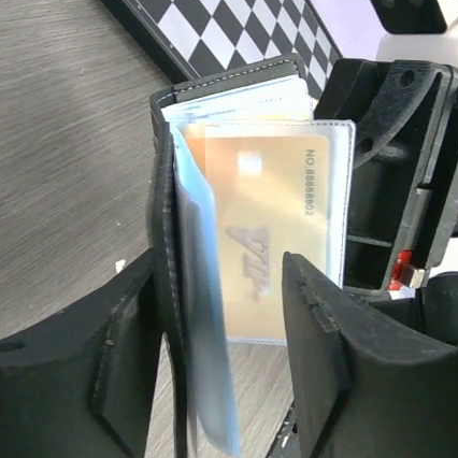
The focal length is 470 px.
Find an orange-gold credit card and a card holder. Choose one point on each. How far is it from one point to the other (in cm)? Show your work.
Orange-gold credit card: pixel (263, 169), depth ≈ 15.6 cm
Card holder: pixel (286, 66), depth ≈ 16.4 cm
Gap in the image plane ≈ 3.8 cm
Depth gap = 16.4 - 15.6 = 0.8 cm
Distance = √(gap in the image plane² + depth gap²) = √(3.8² + 0.8²) = 3.9 cm
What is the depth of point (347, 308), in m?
0.10
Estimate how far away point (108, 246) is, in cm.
28.6
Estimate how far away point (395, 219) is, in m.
0.19
